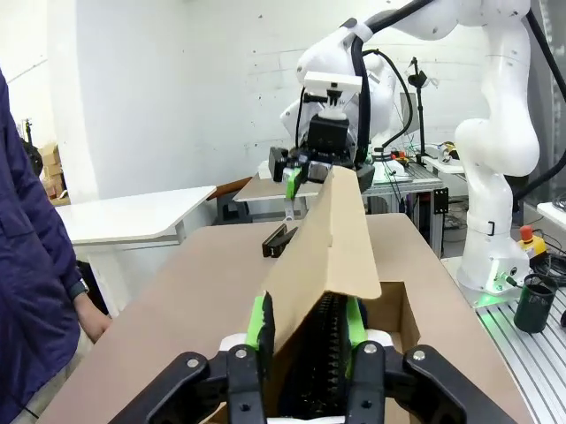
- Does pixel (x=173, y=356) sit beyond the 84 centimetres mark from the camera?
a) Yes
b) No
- b
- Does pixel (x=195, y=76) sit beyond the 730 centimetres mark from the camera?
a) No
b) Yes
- a
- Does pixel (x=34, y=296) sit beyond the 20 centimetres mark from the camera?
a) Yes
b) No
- a
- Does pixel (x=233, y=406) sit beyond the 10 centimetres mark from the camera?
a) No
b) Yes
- a
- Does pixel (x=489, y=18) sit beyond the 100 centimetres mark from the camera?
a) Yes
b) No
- b
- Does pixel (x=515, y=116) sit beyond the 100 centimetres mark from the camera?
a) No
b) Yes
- a
